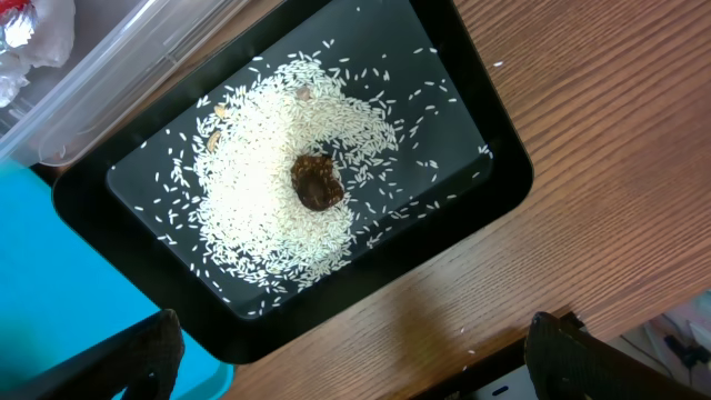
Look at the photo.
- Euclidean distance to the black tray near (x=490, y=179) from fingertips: 22.1 cm
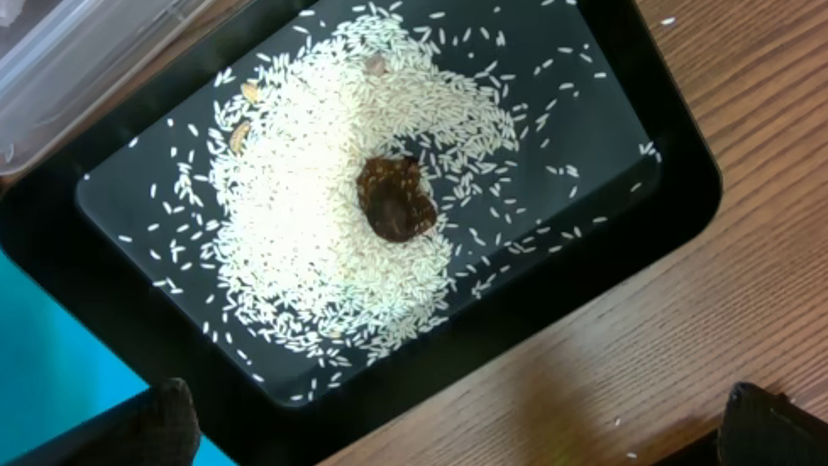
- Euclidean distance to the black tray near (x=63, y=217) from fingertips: 24.4 cm
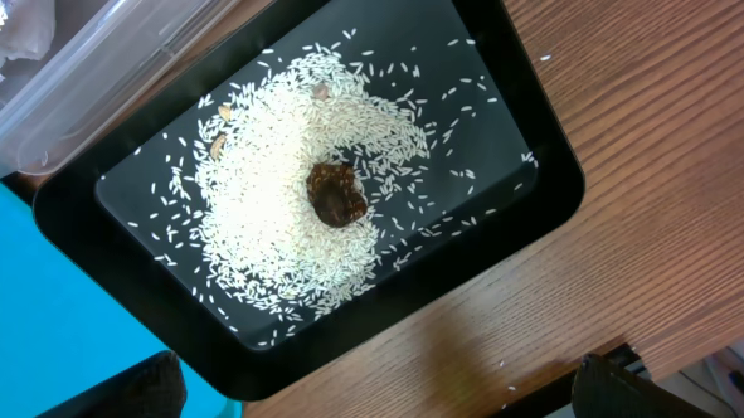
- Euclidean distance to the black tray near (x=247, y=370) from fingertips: 23.7 cm
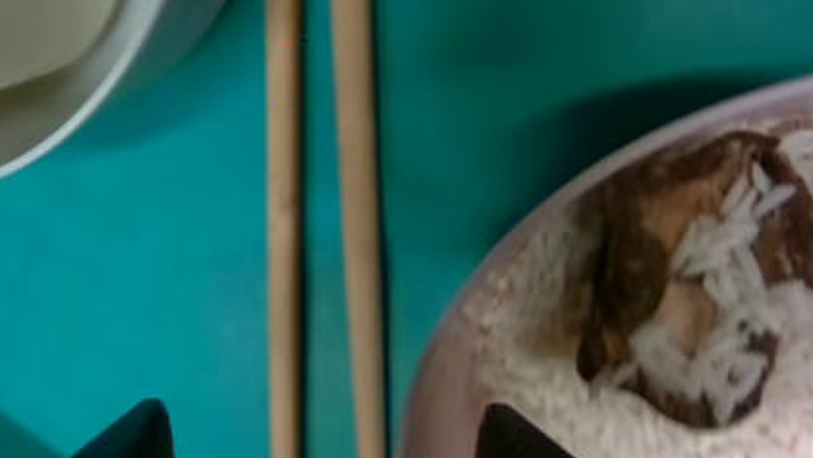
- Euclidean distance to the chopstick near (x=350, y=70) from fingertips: 6.8 cm
